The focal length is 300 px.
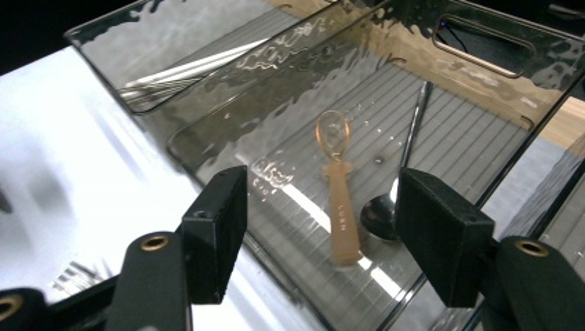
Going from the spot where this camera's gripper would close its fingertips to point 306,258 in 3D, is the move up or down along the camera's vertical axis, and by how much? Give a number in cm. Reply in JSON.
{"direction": "down", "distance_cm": 5.8}

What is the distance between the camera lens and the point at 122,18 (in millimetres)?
291

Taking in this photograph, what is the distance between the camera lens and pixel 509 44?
242 mm

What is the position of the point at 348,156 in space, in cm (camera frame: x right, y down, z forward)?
(4.8, -0.8, 25.6)

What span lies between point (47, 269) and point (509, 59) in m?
0.399

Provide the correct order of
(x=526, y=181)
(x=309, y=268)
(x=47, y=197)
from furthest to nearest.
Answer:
1. (x=47, y=197)
2. (x=526, y=181)
3. (x=309, y=268)

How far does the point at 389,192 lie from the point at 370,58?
0.157m

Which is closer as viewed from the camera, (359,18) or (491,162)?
(491,162)

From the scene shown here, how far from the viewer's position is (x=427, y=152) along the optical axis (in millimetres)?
251

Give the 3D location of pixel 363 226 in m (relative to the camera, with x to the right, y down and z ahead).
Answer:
(0.052, 0.044, 0.217)

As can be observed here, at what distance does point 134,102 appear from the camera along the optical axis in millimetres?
307

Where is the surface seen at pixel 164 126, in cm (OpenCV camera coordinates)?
(-9.1, -2.8, 21.4)

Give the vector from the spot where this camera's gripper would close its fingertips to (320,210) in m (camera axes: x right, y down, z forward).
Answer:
(0.013, 0.027, 0.117)

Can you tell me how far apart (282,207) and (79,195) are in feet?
0.582

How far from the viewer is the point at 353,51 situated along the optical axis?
297 mm

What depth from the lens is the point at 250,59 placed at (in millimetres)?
231

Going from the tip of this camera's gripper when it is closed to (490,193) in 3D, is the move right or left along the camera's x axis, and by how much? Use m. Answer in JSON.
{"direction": "right", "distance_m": 0.088}

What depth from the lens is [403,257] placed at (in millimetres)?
201

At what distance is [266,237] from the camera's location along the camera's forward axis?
22.0 centimetres

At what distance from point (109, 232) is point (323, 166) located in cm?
17.8

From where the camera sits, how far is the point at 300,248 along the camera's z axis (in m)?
0.212

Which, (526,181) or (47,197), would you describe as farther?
(47,197)

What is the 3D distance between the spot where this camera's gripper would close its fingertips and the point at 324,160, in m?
0.144

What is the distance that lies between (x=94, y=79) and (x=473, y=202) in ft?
1.347

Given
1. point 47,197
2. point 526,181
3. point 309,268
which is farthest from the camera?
point 47,197

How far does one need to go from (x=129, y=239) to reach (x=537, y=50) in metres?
0.346
